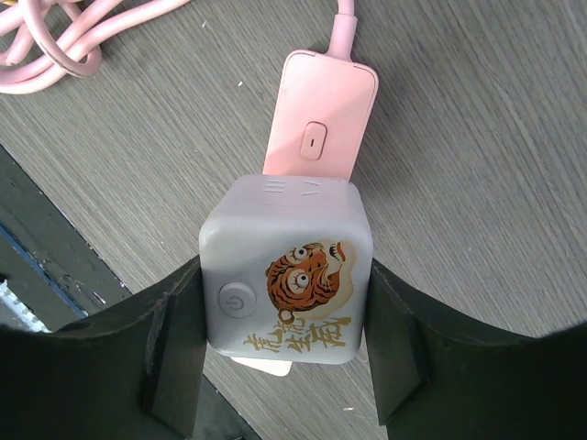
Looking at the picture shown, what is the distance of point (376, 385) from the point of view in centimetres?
11.9

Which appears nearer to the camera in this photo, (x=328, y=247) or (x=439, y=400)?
(x=439, y=400)

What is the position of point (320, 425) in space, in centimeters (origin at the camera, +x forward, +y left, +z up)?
(29.8, -2.1, -17.3)

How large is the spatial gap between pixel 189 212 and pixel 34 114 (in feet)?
0.391

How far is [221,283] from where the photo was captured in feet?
0.394

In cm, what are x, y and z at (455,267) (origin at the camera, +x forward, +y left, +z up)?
(21.3, -9.6, -2.8)

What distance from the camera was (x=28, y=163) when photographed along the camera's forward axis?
25.0 cm

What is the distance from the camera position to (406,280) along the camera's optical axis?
0.223m

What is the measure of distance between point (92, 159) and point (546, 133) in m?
0.265

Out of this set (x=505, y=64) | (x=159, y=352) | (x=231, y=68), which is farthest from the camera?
(x=231, y=68)

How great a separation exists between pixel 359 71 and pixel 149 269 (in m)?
0.202

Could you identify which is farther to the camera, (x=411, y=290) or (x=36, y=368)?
(x=411, y=290)

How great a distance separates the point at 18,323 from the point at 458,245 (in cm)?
37.8

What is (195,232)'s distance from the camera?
0.243m

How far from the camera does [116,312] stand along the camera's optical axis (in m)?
0.084

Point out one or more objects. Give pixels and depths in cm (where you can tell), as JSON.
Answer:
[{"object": "pink cable", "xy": [46, 41]}, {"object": "grey cube plug", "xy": [286, 266], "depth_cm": 11.6}, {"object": "pink power strip", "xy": [321, 128], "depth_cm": 16.7}]

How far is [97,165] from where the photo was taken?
23.8 cm

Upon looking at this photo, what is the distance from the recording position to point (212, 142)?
213 millimetres
